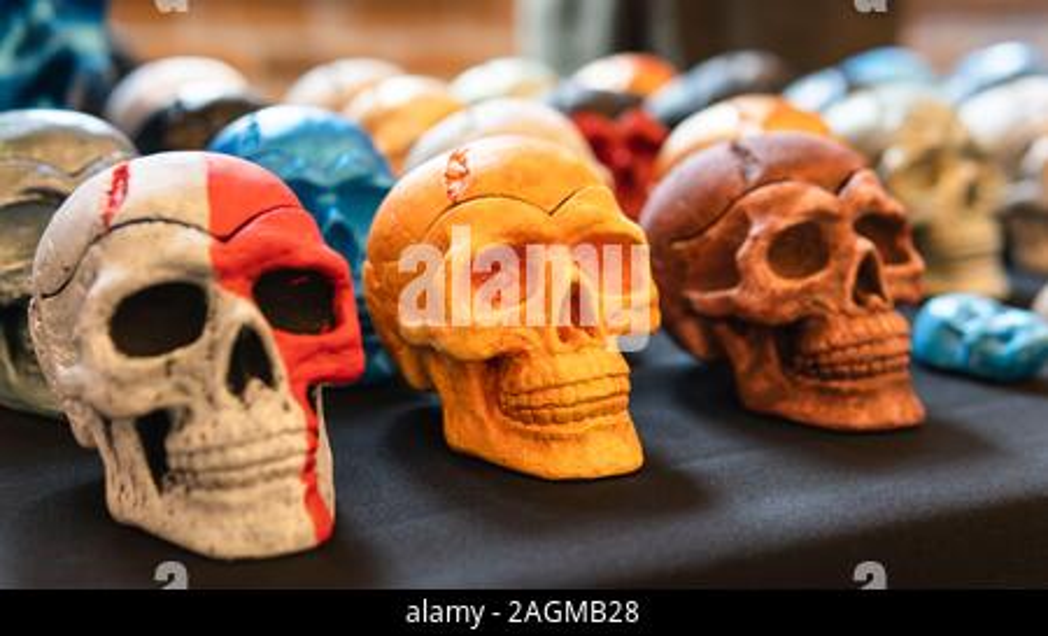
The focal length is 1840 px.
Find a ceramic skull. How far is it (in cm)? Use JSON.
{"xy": [199, 348], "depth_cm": 60.3}
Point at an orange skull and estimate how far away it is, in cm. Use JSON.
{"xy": [513, 362], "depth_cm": 67.6}
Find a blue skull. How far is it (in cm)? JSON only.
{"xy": [322, 185], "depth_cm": 74.6}
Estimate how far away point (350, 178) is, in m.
0.753
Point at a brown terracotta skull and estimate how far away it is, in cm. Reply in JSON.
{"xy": [790, 278], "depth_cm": 73.4}
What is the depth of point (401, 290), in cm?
68.8
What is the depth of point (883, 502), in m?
0.655
